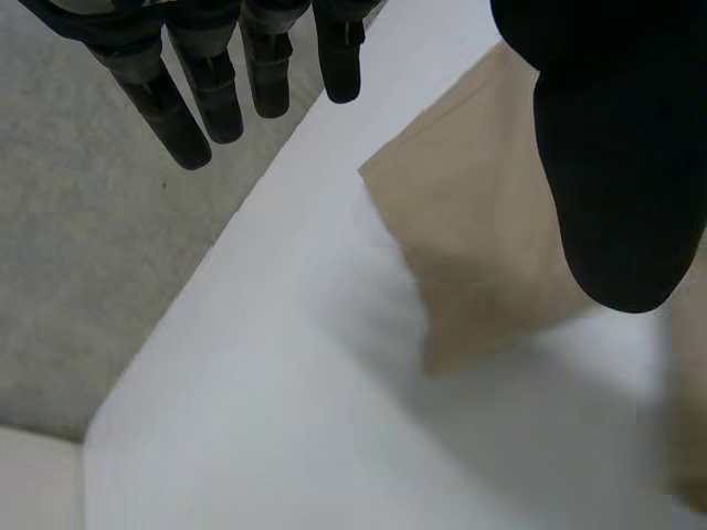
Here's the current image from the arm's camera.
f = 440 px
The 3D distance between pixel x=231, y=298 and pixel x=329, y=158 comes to one hundred ninety-two millimetres.
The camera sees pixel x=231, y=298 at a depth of four hundred eighty-five millimetres.
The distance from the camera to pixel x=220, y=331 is four hundred sixty-five millimetres.
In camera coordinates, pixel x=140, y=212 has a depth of five hundred forty-nine millimetres.
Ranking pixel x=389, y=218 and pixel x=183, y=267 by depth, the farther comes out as pixel x=183, y=267.
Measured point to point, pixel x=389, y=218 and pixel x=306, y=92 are three hundred fifty-one millimetres apart.
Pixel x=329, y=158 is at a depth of four hundred eighty-eight millimetres.
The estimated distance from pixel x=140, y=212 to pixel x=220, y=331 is two hundred seven millimetres.
